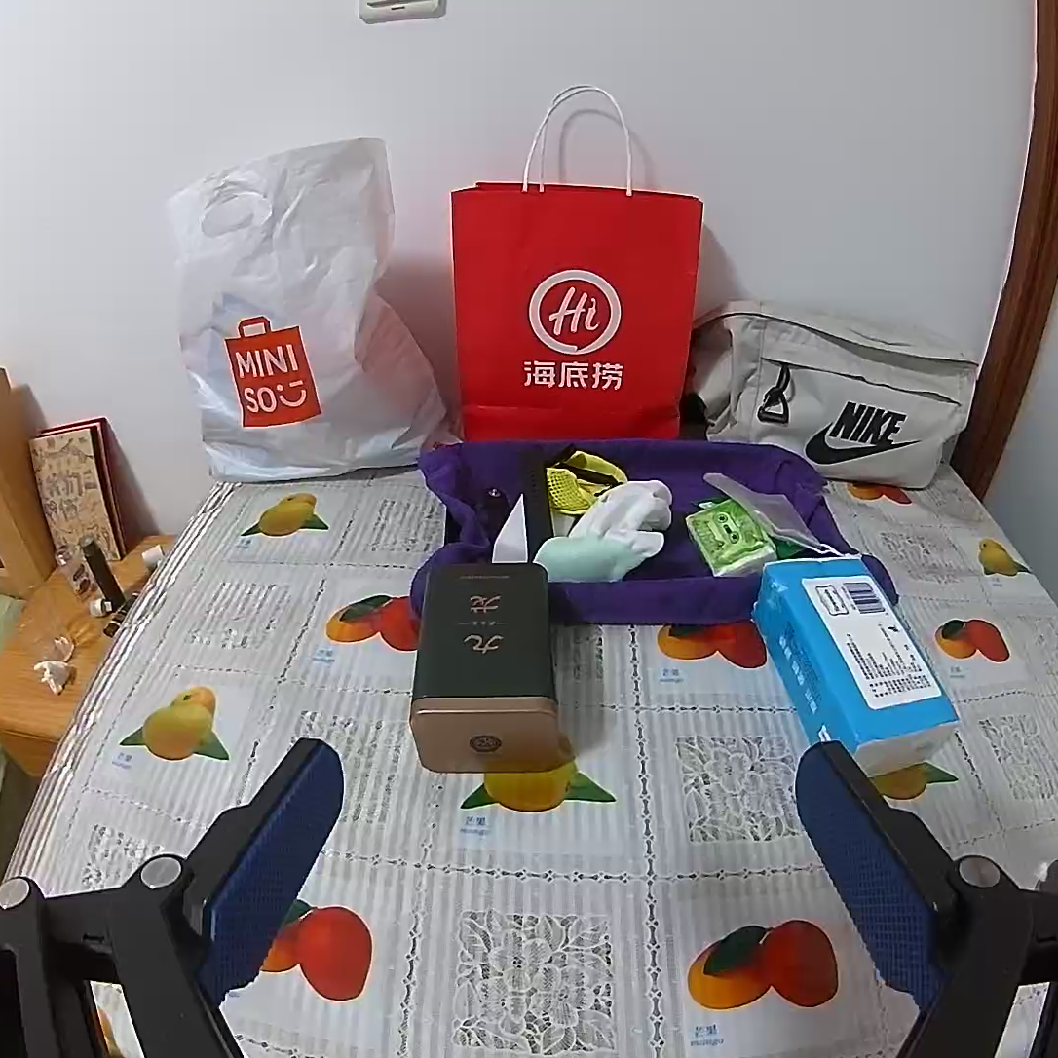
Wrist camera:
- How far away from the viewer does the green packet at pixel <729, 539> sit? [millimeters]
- 471 mm
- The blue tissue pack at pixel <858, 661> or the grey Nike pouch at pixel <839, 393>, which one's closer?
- the blue tissue pack
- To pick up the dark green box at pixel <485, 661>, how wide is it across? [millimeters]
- 78 mm
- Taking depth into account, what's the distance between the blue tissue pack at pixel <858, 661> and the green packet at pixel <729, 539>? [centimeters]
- 16.2 cm
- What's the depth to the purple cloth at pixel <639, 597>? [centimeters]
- 42.1 cm
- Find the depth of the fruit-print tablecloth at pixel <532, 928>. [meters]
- 0.272 m
